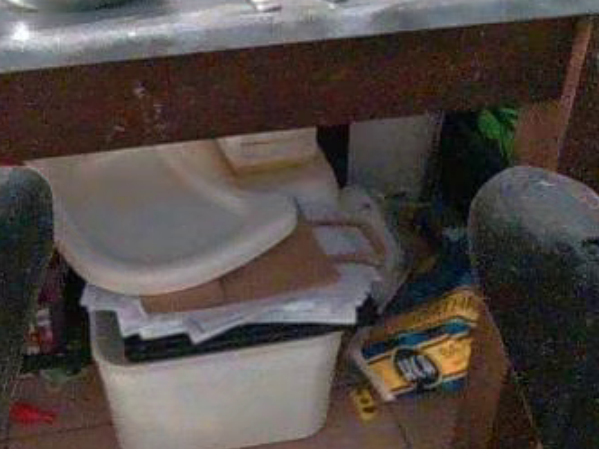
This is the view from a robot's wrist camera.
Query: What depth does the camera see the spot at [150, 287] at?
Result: Around 0.885 metres
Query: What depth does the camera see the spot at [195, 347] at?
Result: Around 0.899 metres
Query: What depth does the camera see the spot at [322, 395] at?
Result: Around 1.018 metres
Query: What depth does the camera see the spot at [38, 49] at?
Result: Around 0.405 metres
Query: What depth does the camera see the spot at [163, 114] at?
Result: Around 0.481 metres
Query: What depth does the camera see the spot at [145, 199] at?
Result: Around 1.005 metres
